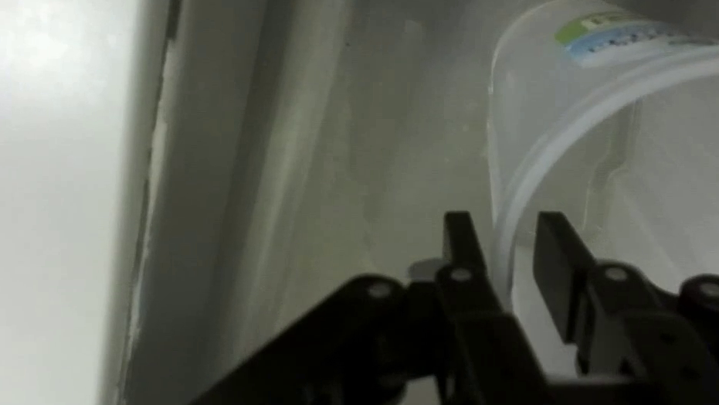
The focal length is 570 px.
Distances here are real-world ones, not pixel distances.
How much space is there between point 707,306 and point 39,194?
20.3cm

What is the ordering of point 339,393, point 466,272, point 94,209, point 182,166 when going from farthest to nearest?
point 182,166
point 94,209
point 466,272
point 339,393

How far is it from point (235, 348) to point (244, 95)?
173 millimetres

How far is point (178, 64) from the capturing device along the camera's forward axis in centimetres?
19.1

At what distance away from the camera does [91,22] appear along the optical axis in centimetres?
17.4

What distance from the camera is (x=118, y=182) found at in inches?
7.72

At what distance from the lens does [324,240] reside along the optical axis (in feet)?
1.129

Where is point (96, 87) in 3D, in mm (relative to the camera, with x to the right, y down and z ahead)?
(-82, -36, 183)

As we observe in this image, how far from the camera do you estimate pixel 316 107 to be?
303 millimetres

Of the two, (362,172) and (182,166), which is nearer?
(182,166)

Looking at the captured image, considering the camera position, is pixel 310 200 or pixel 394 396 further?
pixel 310 200

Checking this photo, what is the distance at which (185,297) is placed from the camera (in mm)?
288

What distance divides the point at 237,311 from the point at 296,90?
0.142 m

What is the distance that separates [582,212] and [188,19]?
9.14 inches

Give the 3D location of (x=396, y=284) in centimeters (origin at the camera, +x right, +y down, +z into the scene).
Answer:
(0.8, 1.8, 12.2)

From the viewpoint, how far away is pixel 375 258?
351 mm

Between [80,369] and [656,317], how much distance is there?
0.216 metres

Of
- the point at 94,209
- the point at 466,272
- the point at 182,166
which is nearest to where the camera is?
the point at 466,272

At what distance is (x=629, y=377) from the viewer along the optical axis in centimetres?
9.3

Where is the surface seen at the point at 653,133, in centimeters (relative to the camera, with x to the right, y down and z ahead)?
(15.1, -3.5, 28.0)

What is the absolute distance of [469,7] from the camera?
280 millimetres

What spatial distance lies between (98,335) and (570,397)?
7.54 inches
